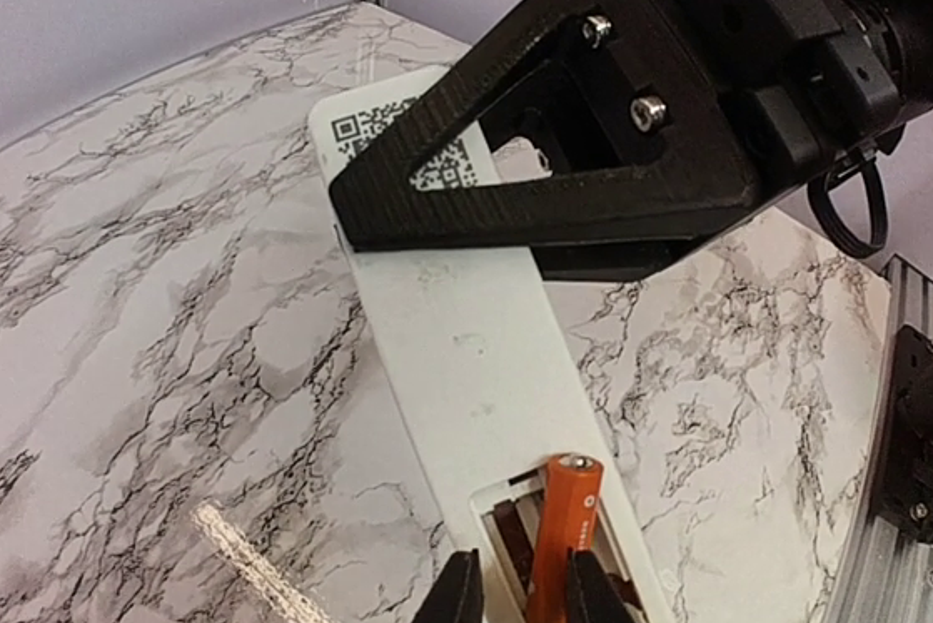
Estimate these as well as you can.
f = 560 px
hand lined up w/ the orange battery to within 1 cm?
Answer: No.
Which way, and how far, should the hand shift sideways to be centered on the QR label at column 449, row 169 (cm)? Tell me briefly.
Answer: Approximately 1.5 cm to the left.
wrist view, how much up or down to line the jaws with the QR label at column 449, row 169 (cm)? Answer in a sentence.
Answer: Offset is 6.1 cm up.
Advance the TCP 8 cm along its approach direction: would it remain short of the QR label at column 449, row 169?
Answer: No.
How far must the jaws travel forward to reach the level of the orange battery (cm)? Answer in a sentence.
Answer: It's 0.6 cm.
